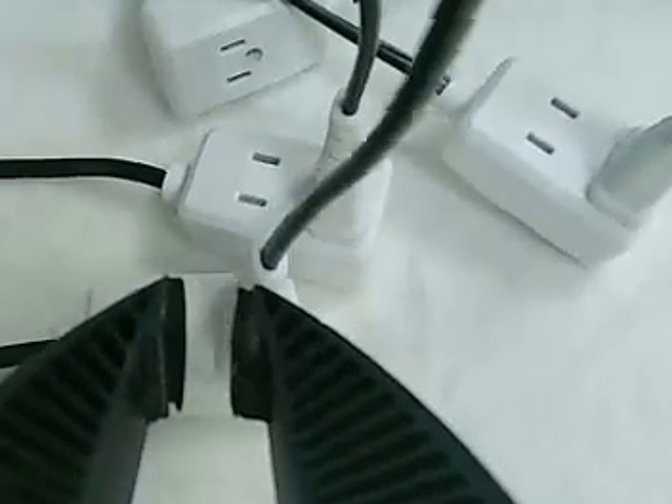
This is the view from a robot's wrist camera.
Work out how far the spot at pixel 157,241 is from the camera's viewpoint.
The depth is 222 millimetres.
Judging by depth only, is the spot at pixel 671,23 nearer to the viewer than the spot at pixel 33,336? (Y/N)
N
Quick one: the spot at pixel 306,430 or the spot at pixel 493,384, which is farther out from the camera?
I think the spot at pixel 493,384.
Which is farther out, the spot at pixel 285,453 or the spot at pixel 575,266?
The spot at pixel 575,266.
